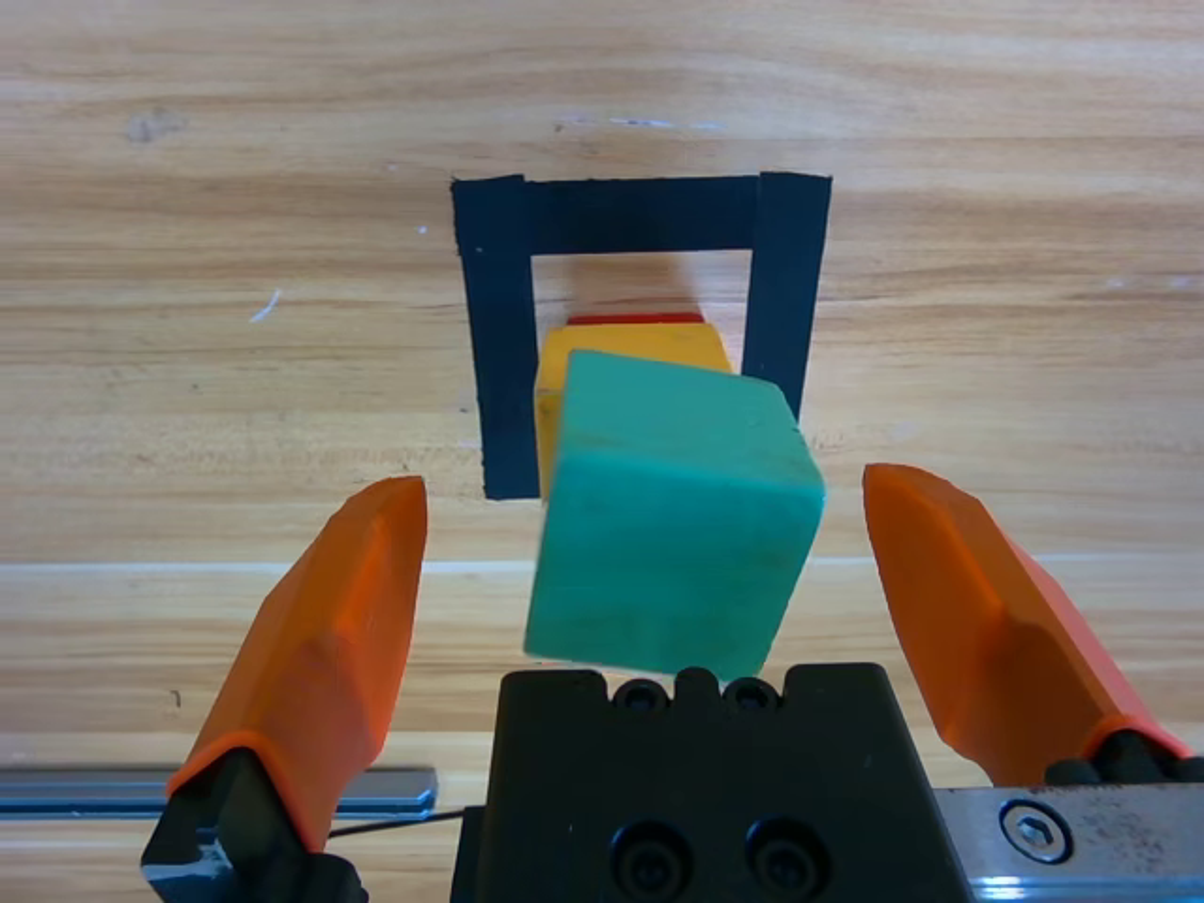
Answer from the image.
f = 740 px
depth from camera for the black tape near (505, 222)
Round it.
21cm
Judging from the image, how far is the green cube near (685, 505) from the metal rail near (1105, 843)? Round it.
6cm
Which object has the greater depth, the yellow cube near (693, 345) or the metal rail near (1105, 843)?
the yellow cube
